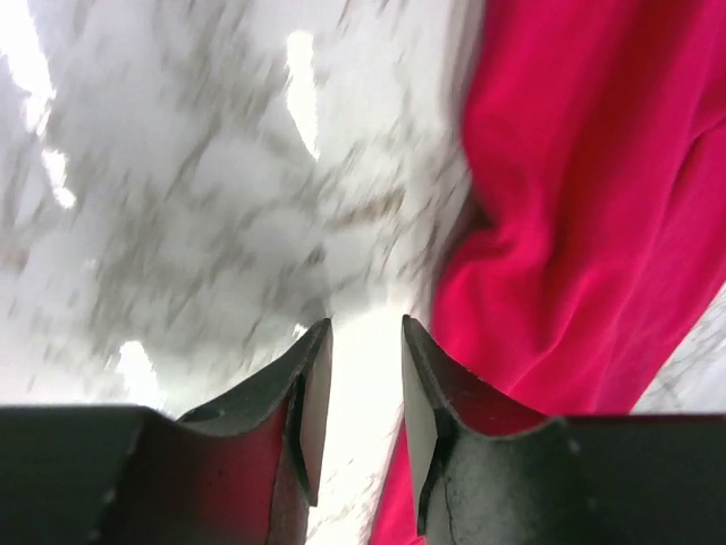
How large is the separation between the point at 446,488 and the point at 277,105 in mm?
88

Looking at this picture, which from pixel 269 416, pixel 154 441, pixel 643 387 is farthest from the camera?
pixel 643 387

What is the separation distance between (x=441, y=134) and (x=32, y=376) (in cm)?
13.2

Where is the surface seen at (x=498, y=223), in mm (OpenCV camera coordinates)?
(41, -16, 142)

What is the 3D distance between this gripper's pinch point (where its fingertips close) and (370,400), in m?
0.05

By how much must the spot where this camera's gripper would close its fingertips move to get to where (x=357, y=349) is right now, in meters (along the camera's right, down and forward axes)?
(-0.003, 0.009, 0.018)

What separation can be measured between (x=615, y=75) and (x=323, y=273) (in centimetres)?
10.6

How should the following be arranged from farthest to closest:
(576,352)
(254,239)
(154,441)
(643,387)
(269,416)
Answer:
(643,387) > (576,352) > (254,239) > (269,416) > (154,441)

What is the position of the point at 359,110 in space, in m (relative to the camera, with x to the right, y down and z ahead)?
(-0.003, -0.042, 0.113)

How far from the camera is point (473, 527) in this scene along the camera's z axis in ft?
0.20

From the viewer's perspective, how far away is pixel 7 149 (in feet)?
0.29

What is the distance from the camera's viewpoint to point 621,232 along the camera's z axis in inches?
5.95

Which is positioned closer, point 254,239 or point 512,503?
point 512,503

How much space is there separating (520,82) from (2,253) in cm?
13.7

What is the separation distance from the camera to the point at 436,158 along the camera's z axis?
0.431ft

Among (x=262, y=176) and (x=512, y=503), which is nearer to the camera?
(x=512, y=503)

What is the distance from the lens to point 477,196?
0.482 feet

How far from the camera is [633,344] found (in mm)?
247

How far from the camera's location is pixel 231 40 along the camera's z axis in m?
0.09

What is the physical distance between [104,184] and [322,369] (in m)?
0.07

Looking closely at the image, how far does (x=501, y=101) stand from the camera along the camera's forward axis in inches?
4.91

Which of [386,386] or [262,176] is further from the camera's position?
[386,386]

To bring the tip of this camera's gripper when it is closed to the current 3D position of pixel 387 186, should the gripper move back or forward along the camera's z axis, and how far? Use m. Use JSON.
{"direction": "back", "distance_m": 0.019}

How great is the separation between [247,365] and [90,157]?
0.08 meters

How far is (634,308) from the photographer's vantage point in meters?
0.22

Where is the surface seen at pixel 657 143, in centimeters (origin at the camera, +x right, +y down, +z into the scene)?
(9.0, -4.1, 13.7)

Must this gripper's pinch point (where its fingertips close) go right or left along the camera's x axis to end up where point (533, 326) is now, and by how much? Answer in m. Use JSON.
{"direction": "right", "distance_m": 0.064}
